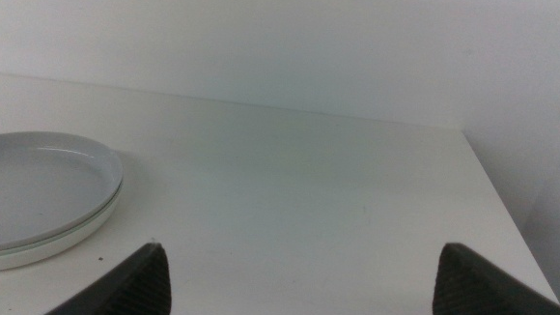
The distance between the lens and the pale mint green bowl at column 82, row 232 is 35 cm.
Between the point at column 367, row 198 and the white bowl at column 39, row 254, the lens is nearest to the white bowl at column 39, row 254.
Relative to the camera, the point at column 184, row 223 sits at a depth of 39 cm.
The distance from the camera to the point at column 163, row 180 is 45 cm.
